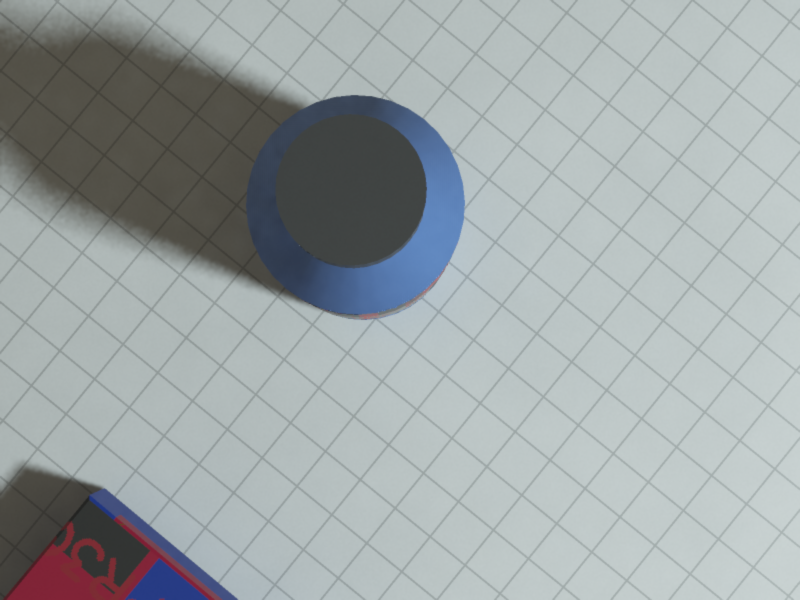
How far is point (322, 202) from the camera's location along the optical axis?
0.381 meters

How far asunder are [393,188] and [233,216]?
128 mm

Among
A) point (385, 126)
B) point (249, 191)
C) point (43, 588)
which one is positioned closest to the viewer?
point (385, 126)

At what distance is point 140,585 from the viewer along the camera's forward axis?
0.474 meters

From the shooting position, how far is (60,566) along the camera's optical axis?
18.66 inches

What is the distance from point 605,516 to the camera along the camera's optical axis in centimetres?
50.0

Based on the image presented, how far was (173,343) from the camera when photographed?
1.645 feet

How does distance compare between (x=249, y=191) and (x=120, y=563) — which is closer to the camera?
(x=249, y=191)

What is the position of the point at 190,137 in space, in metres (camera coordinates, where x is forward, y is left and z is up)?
(0.503, 0.055, 0.042)

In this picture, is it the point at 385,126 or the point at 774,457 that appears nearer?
the point at 385,126

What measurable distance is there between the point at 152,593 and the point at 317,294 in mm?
105

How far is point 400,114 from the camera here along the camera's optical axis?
0.413 m

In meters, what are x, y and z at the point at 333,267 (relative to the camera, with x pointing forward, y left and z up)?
(0.399, 0.014, 0.007)

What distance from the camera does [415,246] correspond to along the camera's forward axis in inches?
15.81

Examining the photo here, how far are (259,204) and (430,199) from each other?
1.48 inches

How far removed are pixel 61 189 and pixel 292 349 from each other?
0.073m

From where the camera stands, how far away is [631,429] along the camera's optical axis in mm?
501

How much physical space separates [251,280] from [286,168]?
0.123 meters

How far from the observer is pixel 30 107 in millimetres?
503

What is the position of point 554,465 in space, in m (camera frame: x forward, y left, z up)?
(0.501, -0.040, -0.043)

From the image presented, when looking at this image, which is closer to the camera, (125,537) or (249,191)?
(249,191)

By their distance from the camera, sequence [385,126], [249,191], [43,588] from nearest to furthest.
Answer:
[385,126]
[249,191]
[43,588]

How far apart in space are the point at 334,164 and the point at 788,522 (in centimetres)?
18.5
